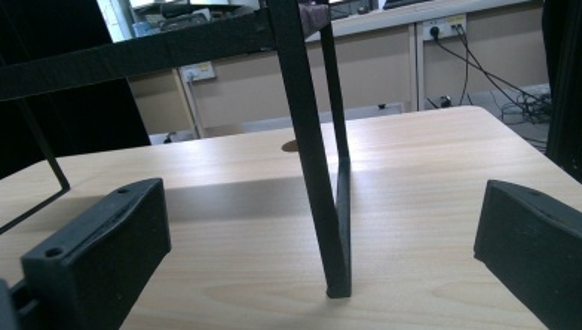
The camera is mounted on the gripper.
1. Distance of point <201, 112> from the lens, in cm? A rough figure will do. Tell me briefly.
The distance between the lens and point <201, 112> is 183 cm.
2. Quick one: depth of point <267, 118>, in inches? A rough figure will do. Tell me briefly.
The camera sees point <267, 118> at a depth of 70 in.
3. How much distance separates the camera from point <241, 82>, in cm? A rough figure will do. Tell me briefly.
The range from the camera to point <241, 82> is 171 cm.
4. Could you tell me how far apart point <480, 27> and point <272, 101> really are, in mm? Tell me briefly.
The distance from point <480, 27> to point <272, 101> is 1020 mm.
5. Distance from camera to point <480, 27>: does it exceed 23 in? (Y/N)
Y.
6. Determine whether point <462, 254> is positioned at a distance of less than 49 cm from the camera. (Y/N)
Y.
